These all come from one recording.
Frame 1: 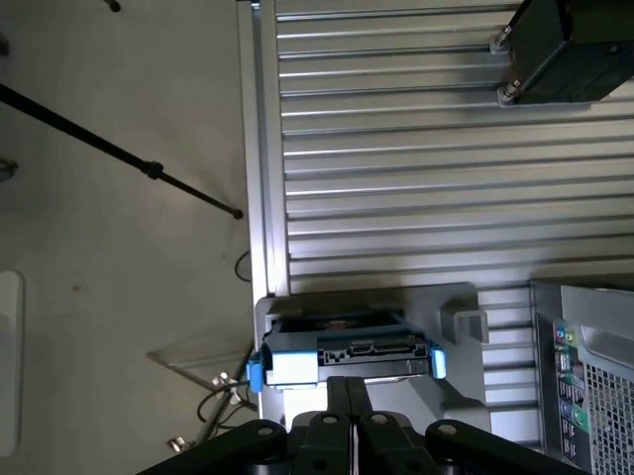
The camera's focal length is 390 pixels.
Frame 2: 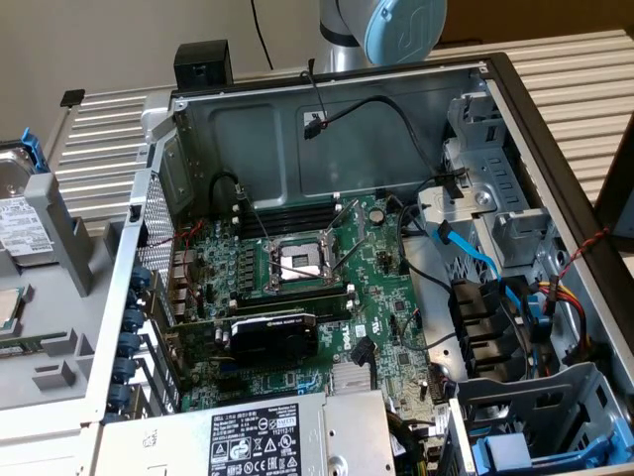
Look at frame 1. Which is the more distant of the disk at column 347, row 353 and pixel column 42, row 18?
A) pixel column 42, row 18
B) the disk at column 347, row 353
A)
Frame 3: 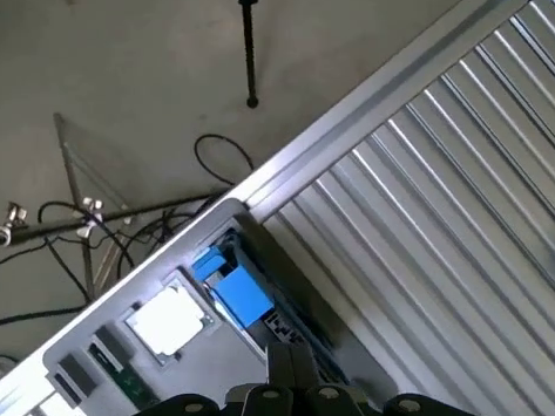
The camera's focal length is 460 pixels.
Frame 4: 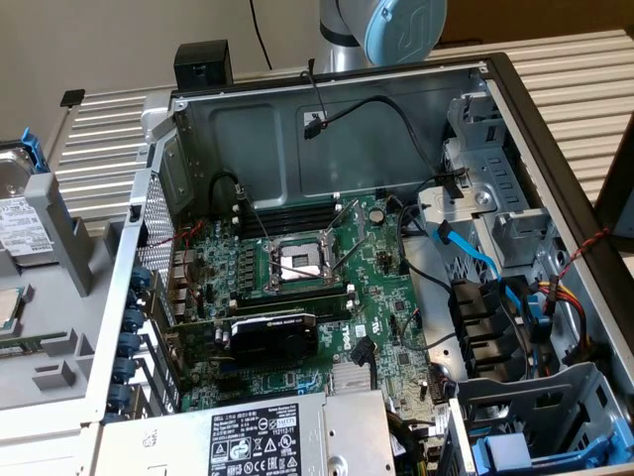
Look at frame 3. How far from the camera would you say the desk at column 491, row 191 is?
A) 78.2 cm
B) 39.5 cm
B)
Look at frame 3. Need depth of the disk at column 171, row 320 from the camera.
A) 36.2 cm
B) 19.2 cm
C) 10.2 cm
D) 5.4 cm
A)
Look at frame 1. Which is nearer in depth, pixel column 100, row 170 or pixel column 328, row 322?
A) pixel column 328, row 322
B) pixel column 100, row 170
A)
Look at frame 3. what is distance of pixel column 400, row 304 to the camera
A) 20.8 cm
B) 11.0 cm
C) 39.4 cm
C)
